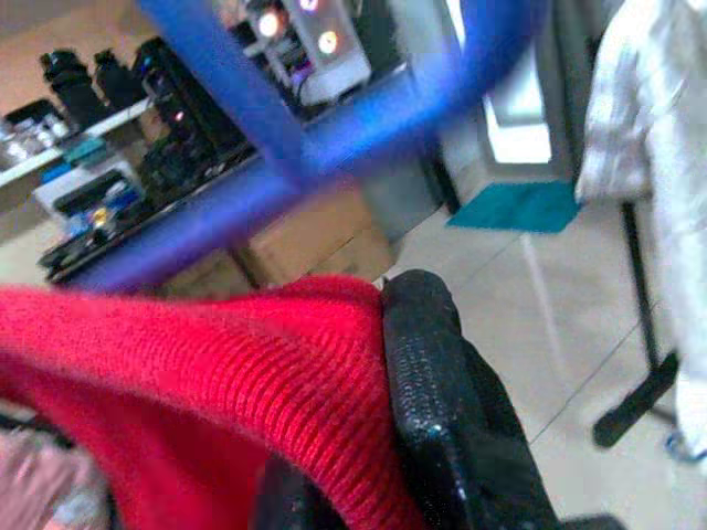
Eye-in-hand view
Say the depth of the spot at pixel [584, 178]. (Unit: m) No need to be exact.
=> 0.60 meters
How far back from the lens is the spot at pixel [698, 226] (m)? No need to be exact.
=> 0.53 meters
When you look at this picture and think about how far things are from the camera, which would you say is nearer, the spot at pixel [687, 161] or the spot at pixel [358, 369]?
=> the spot at pixel [358, 369]
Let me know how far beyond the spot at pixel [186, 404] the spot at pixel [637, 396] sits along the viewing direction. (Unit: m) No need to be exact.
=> 0.85 meters
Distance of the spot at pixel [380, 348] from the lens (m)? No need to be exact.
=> 0.07 meters
